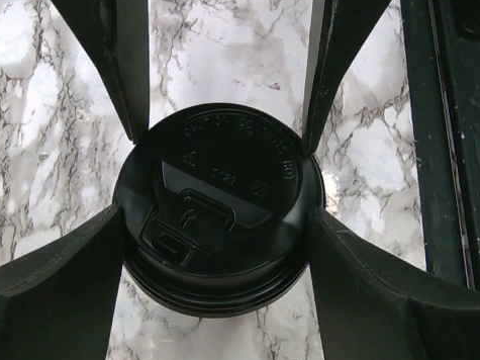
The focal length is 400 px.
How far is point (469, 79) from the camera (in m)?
0.33
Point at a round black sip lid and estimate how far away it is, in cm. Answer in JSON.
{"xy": [218, 188], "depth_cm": 14.9}
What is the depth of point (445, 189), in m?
0.29
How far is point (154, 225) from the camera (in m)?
0.14
